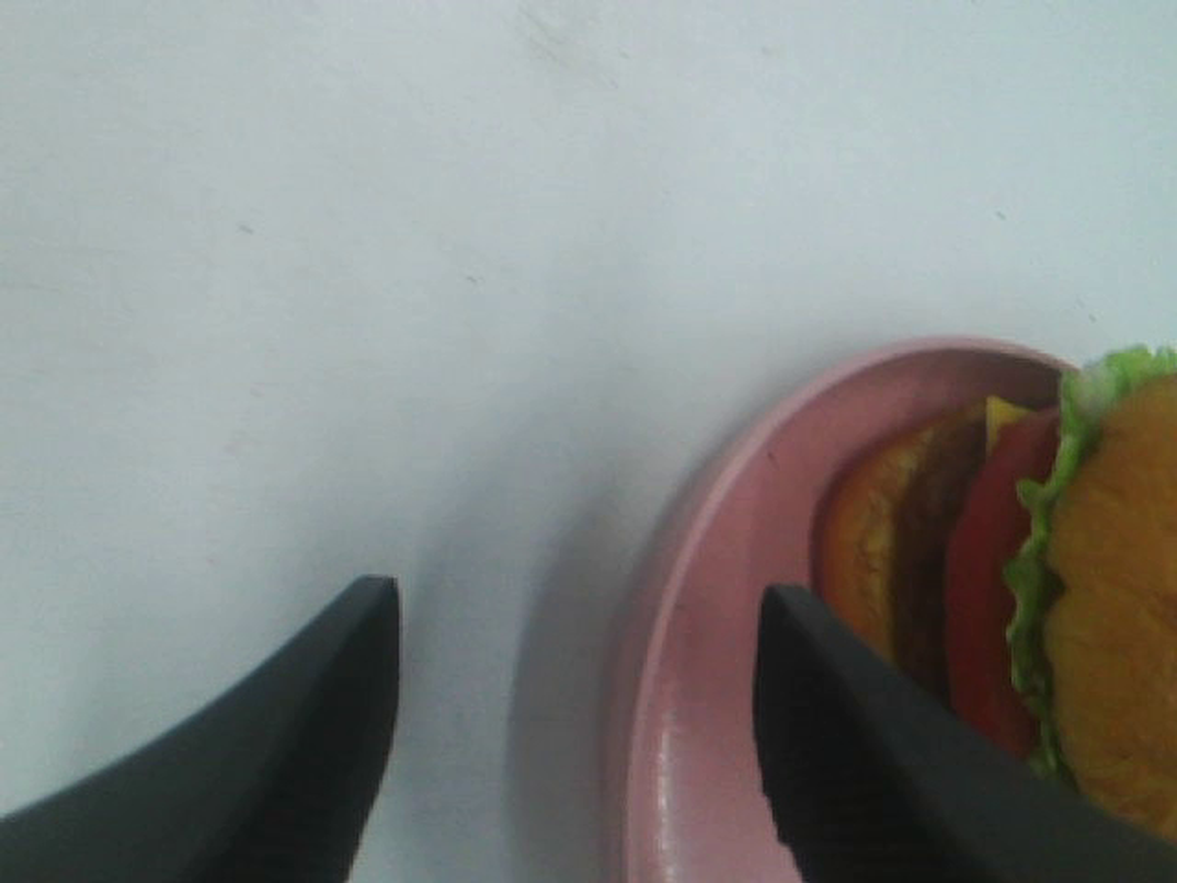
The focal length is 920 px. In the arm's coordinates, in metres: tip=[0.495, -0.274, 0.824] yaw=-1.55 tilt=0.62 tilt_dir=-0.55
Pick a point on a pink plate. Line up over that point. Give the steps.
Pink plate: pixel (688, 819)
Going straight down, the gripper lands at: (458, 612)
Offset right in the image ≈ 0.044 m
Offset up in the image ≈ -0.040 m
Image right, in the arm's axes = (cos(yaw), sin(yaw)) = (cos(-1.55), sin(-1.55)) = (0.021, -1.000)
Image up, in the arm's axes = (-sin(yaw), cos(yaw)) = (1.000, 0.021)
Move = offset right × image right + offset up × image up = 0.044 × (0.021, -1.000) + (-0.040) × (1.000, 0.021) = (-0.039, -0.045) m
Goal = tip + move = (0.495, -0.274) + (-0.039, -0.045) = (0.456, -0.319) m
Length of the move = √((-0.039)² + (-0.045)²) = 0.060 m
Lined up to begin with (within 0.02 m)? 0.060 ≥ 0.02, so no
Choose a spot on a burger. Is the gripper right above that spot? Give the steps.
Burger: pixel (995, 550)
Going straight down, the gripper lands at: (458, 612)
Offset right in the image ≈ 0.083 m
Offset up in the image ≈ 0.013 m
Image right, in the arm's axes = (cos(yaw), sin(yaw)) = (cos(-1.55), sin(-1.55)) = (0.021, -1.000)
Image up, in the arm's axes = (-sin(yaw), cos(yaw)) = (1.000, 0.021)
Move = offset right × image right + offset up × image up = 0.083 × (0.021, -1.000) + 0.013 × (1.000, 0.021) = (0.015, -0.083) m
Goal = tip + move = (0.495, -0.274) + (0.015, -0.083) = (0.510, -0.357) m
Length of the move = √(0.015² + (-0.083)²) = 0.084 m
Lined up (within 0.02 m)? 0.084 ≥ 0.02, so no
